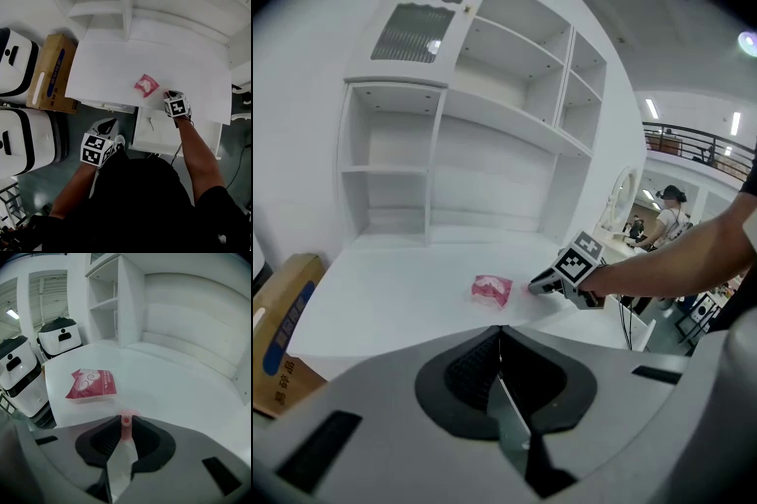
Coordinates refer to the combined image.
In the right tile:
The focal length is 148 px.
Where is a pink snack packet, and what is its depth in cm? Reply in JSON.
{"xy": [492, 289], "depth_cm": 32.8}
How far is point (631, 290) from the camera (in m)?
0.210
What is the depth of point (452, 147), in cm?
56.6
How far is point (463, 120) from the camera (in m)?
0.519
